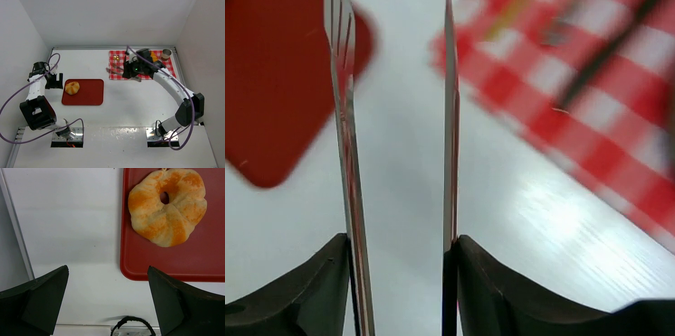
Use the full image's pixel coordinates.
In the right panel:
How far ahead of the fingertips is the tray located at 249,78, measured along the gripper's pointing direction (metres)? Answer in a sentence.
The forward offset of the tray located at 249,78 from the gripper's fingertips along the gripper's pointing direction is 0.28 metres.
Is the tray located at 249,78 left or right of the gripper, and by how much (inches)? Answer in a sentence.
In the left-right direction, the tray located at 249,78 is displaced from the claw by 7 inches to the left.
